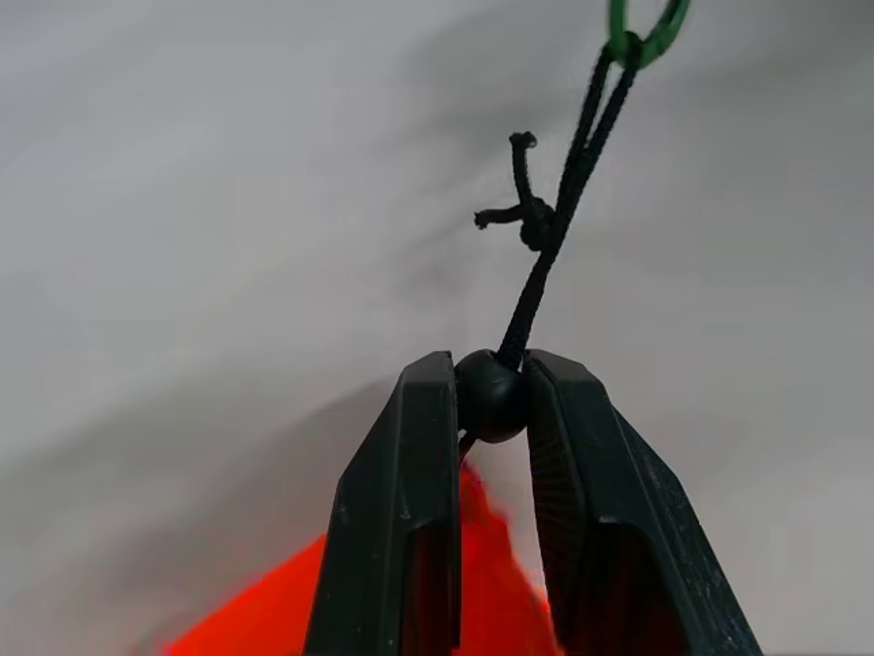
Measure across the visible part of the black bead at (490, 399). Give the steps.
True size ≈ 1.6 cm
Endpoints: (487, 350), (493, 441)
Size in the image = √((493 - 487)² + (441 - 350)²) = 91 px
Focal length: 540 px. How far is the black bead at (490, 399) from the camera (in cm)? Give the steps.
Depth = focal length · true size / size in the image = 540 · 1.6 / 91 = 9.5 cm
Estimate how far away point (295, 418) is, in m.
0.124
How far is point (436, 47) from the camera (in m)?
0.170
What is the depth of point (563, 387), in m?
0.079
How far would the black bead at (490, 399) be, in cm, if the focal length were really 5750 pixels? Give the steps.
Depth = focal length · true size / size in the image = 5750 · 1.6 / 91 = 101.1 cm
